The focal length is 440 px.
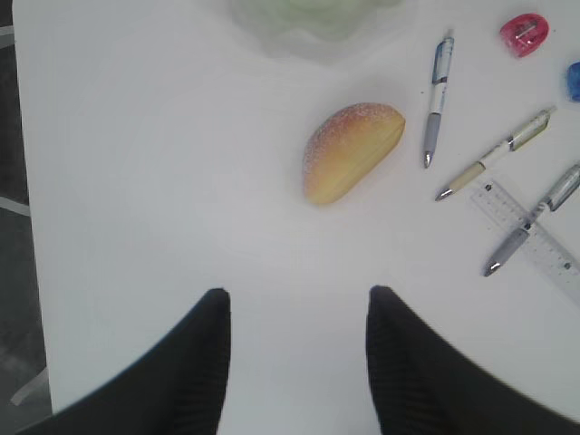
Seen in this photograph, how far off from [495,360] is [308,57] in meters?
0.345

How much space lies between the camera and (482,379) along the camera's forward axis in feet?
0.253

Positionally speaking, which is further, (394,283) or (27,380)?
(27,380)

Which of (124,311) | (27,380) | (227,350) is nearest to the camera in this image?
(227,350)

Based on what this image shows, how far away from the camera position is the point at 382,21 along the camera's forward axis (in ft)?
1.554

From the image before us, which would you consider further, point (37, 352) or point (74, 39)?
point (37, 352)

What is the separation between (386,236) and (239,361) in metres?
0.183

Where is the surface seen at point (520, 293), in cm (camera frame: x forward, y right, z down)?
(41.2, 21.1, 8.3)

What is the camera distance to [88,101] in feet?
1.596

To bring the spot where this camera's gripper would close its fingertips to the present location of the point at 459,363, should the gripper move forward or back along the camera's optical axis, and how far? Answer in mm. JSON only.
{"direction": "back", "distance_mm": 38}

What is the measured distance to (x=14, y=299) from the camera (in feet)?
3.888

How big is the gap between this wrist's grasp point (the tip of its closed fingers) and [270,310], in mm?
318

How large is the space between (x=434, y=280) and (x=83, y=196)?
14.27 inches

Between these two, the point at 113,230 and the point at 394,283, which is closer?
the point at 394,283

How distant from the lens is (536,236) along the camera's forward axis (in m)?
0.416

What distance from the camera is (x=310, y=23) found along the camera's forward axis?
479 millimetres

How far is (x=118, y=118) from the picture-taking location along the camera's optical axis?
1.575 ft

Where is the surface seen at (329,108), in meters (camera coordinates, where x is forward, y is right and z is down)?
(0.461, 0.040, -0.098)

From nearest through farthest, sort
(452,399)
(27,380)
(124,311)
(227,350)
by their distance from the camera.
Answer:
(452,399), (227,350), (124,311), (27,380)

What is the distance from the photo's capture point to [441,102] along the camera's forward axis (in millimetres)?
443

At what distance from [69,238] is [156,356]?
42.7cm

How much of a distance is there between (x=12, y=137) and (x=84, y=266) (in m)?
1.023

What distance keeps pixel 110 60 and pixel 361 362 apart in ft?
1.345

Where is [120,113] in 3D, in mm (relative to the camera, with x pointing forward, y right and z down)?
(481, -183, -95)

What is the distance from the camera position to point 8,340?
1166 millimetres

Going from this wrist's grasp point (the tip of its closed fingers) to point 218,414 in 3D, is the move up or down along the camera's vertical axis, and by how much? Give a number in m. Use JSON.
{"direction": "down", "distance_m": 0.018}

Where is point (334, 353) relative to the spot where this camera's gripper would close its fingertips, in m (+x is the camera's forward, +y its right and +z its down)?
(0.296, 0.039, 0.109)
